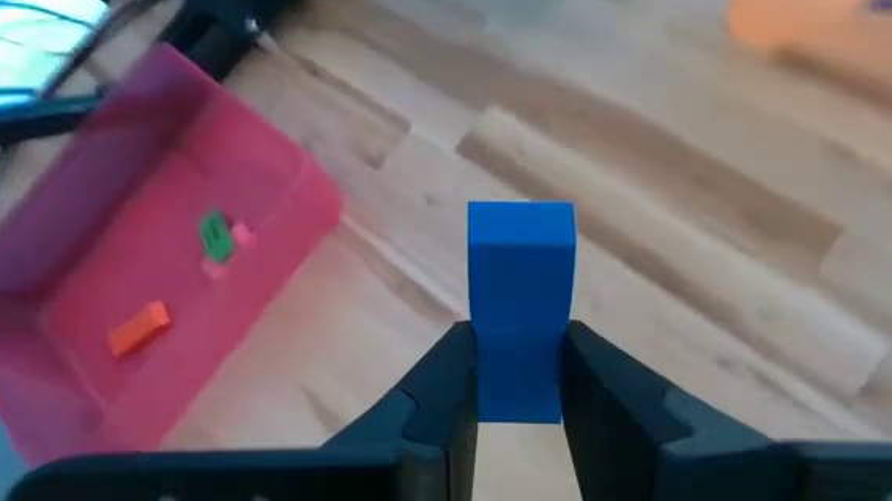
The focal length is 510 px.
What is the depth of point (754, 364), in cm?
28.4
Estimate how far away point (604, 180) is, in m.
0.333
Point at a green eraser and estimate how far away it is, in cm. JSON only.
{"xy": [213, 233], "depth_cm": 39.2}
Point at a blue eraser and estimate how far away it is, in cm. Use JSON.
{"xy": [519, 287], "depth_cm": 9.8}
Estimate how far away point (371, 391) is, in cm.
33.7
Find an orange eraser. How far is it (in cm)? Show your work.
Pixel: (136, 330)
Opposite edges: (111, 348), (167, 310)
Span in the image = sqrt((167 - 111)^2 + (348 - 310)^2) = 68 px
Real span ≈ 5.4 cm
Distance from the camera = focal length * real span / span in the image = 510 * 5.4 / 68 = 40.5 cm
